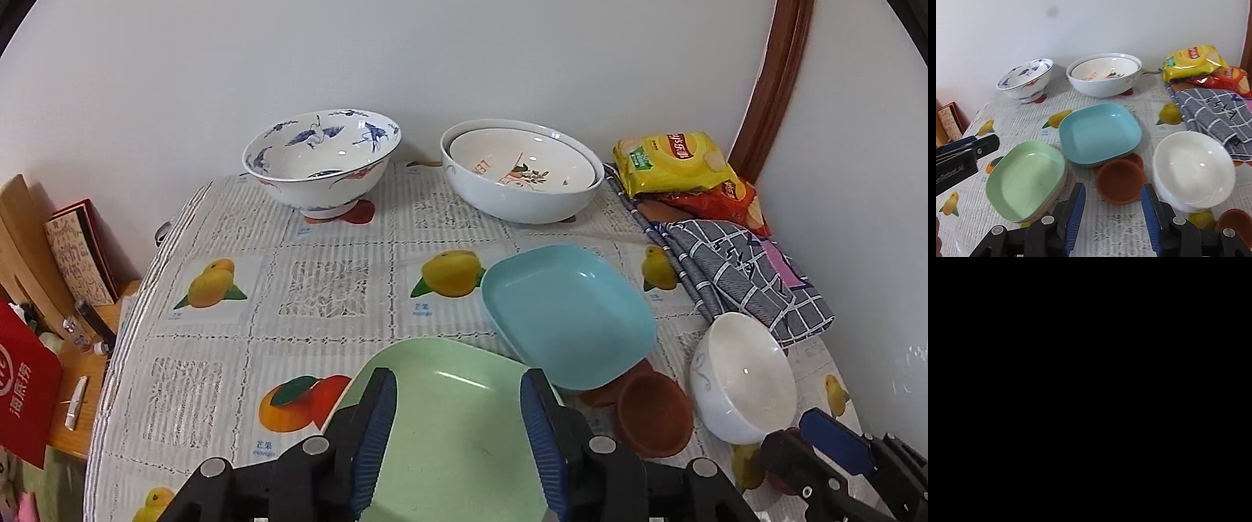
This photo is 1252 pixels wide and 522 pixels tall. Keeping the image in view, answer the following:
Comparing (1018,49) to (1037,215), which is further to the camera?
(1018,49)

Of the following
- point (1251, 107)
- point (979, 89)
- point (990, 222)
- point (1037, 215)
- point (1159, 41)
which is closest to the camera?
point (1037, 215)

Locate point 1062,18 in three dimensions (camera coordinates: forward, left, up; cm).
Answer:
(44.4, 10.4, 33.8)

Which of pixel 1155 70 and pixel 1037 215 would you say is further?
pixel 1155 70

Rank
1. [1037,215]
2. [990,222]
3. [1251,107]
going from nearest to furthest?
[1037,215]
[990,222]
[1251,107]

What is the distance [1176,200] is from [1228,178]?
9.0 centimetres

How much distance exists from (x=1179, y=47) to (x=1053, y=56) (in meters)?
0.412

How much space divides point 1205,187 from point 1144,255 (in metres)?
0.130

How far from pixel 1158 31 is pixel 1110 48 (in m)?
0.162

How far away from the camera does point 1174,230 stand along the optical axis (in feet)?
0.209

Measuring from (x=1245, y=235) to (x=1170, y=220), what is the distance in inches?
8.04

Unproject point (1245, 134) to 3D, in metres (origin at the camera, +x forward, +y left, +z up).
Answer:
(0.239, -0.294, -0.005)

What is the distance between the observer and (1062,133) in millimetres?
328

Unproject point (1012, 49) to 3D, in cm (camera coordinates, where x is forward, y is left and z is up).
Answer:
(50.7, 29.0, 28.0)

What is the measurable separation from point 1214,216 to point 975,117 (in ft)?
2.250

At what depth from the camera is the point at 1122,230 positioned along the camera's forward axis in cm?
19.9

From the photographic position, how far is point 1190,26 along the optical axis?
41.1 centimetres

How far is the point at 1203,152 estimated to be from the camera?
0.725 ft

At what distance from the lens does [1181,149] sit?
234 mm

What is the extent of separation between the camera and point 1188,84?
41.8cm

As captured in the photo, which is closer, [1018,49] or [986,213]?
[986,213]

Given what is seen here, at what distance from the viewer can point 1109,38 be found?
1.578ft

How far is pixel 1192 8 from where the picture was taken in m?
0.370
